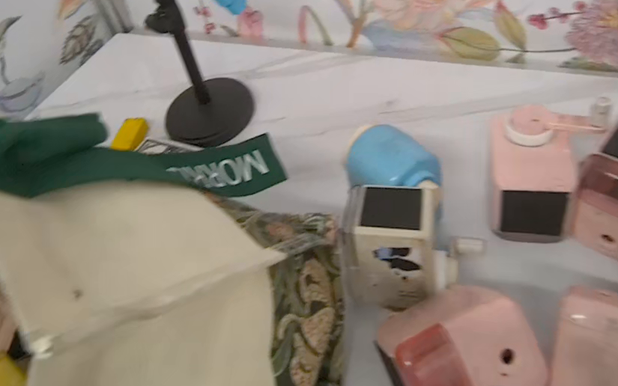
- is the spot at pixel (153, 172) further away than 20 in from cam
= No
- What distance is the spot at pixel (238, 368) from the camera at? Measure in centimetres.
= 25.5
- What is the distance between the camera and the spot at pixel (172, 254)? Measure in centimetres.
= 23.0
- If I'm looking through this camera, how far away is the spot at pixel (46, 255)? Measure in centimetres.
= 18.5
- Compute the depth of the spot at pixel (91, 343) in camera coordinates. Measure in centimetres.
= 17.7
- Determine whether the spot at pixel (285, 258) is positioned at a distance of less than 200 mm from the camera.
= No
